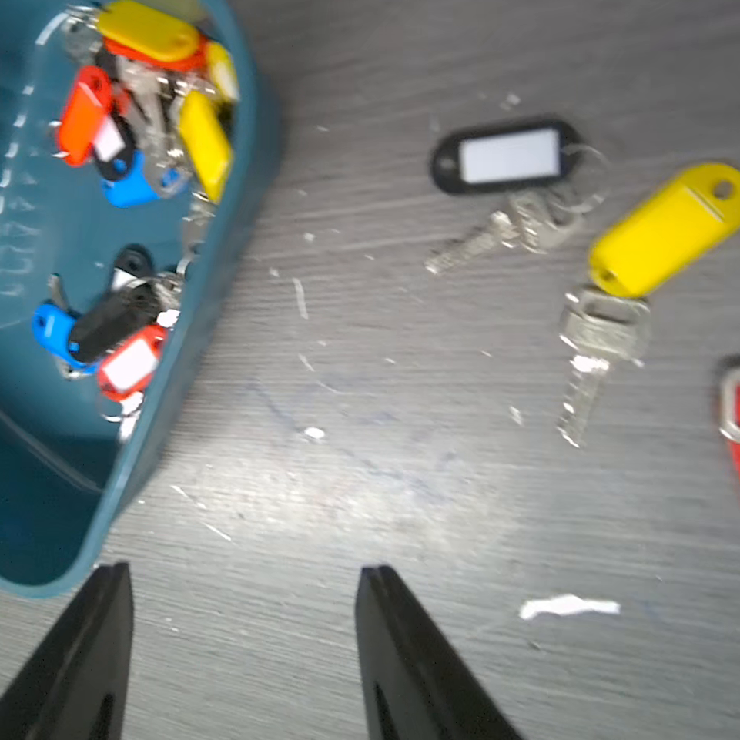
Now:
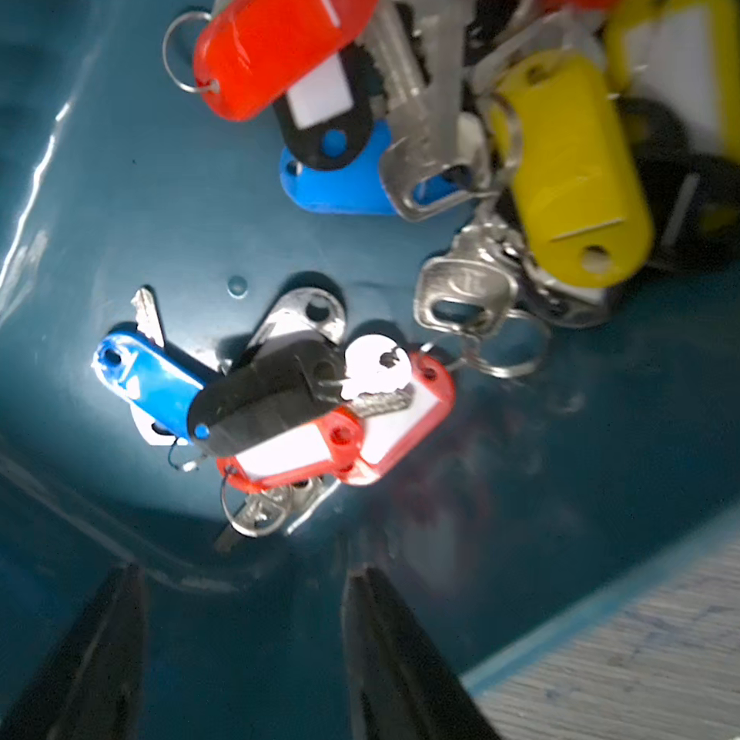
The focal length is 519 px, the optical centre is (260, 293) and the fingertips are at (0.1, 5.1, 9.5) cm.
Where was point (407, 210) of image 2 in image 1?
[162, 193]
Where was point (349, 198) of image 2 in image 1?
[136, 194]
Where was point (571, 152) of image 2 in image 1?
[200, 132]
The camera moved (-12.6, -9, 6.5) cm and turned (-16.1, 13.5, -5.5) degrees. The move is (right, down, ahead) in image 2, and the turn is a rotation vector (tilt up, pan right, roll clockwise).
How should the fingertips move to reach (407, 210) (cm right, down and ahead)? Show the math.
Same point in image 1: (162, 193)
Lens distortion: small
Without the rotation = (162, 193) rotated by (16.1, -13.5, 5.5) degrees = (27, -5)
Parallax in x = 27 - 407 = -380 px
Pixels from centre = 27 - 260 = -233 px
Depth = (focal length * move right - pixels from centre * move ahead) / parallax = (519 * (-12.6) - (-233) * 6.5) / (-380) = (-6539.4 - (-1514.5)) / (-380) = -5024.9 / (-380) = 13.2 cm
Right of the camera = (x - centre x) * depth / focal length = (407 - 260) * 13.2 / 519 = 3.7 cm
Down from the camera = (y - centre y) * depth / focal length = (210 - 293) * 13.2 / 519 = -2.1 cm
From the fingertips = (right, down, depth) - fingertips = (3.7, -2.1, 13.2) - (0.1, 5.1, 9.5) = (3.6, -7.2, 3.7) cm
If I closed now, would that point be between the fingertips? no
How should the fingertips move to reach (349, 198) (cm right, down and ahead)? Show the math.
Same point in image 1: (136, 194)
Lens distortion: small
Without the rotation = (136, 194) rotated by (16.1, -13.5, 5.5) degrees = (-7, -10)
Parallax in x = -7 - 349 = -356 px
Pixels from centre = -7 - 260 = -267 px
Depth = (focal length * move right - pixels from centre * move ahead) / parallax = (519 * (-12.6) - (-267) * 6.5) / (-356) = (-6539.4 - (-1735.5)) / (-356) = -4803.9 / (-356) = 13.5 cm
Right of the camera: about 2.3 cm
Down from the camera: about -2.3 cm
From the fingertips = (right, down, depth) - fingertips = (2.3, -2.3, 13.5) - (0.1, 5.1, 9.5) = (2.2, -7.4, 4.0) cm
If I closed now, would that point be between the fingertips? no
